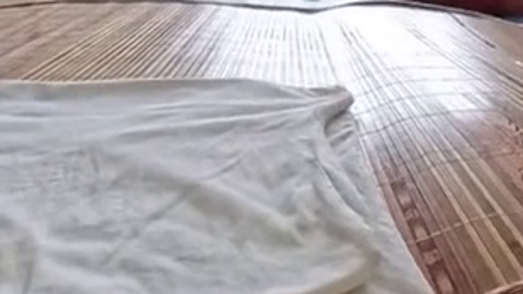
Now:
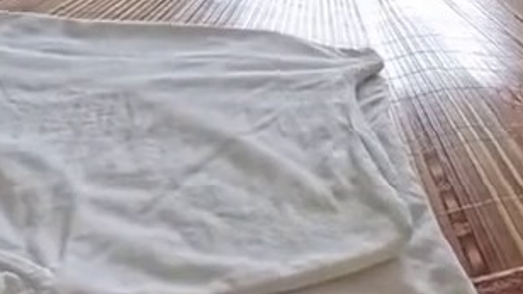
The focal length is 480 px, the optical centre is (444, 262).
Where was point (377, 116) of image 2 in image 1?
[346, 149]
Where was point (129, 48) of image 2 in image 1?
[98, 106]
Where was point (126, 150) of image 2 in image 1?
[90, 203]
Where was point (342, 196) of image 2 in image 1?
[305, 230]
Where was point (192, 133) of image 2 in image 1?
[156, 181]
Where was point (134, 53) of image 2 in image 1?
[102, 110]
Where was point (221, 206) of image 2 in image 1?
[181, 250]
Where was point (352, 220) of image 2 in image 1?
[316, 252]
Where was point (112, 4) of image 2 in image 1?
[83, 66]
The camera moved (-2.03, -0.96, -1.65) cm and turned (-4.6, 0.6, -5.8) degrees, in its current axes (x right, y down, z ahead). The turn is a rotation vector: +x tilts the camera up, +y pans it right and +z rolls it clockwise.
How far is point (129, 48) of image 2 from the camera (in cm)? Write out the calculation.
Match in image 1: (98, 106)
Lens distortion: too large to triangulate
Depth ≈ 41.8 cm
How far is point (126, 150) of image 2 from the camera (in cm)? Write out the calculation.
Match in image 1: (90, 203)
Lens distortion: too large to triangulate
Depth ≈ 29.4 cm
